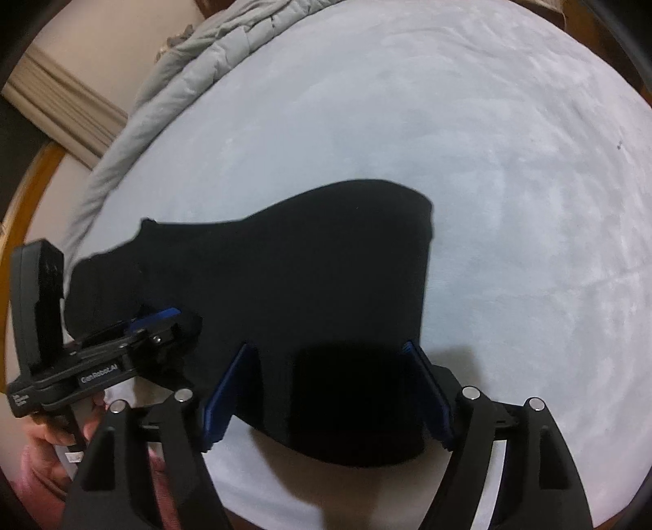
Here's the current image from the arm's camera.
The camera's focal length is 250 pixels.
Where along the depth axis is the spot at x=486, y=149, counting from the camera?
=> Roughly 14.4 cm.
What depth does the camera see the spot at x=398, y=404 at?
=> Roughly 10.9 cm.
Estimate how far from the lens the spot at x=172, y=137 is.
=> Roughly 47.8 cm.
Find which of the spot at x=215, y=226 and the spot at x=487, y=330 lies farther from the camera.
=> The spot at x=215, y=226.
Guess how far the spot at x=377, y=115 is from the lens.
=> Roughly 20.3 cm.
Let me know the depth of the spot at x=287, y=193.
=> Roughly 20.9 cm.
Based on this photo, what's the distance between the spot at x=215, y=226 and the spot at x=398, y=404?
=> Roughly 21.0 cm.
